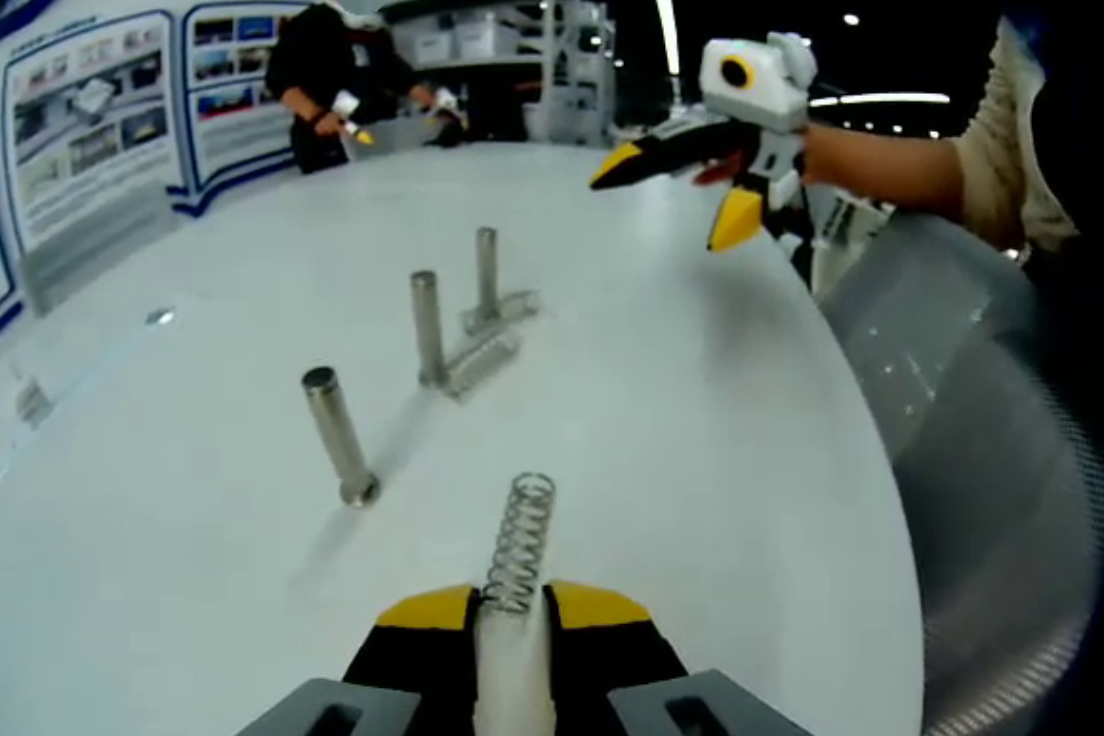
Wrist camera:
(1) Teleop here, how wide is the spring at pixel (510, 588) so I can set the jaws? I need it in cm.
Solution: 1.7 cm
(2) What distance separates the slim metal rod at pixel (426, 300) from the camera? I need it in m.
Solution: 0.175 m
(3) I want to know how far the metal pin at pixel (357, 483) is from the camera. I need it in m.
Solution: 0.140 m
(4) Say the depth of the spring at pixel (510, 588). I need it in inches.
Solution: 4.8 in
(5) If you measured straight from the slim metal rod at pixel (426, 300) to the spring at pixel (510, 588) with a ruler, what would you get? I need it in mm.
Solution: 124 mm
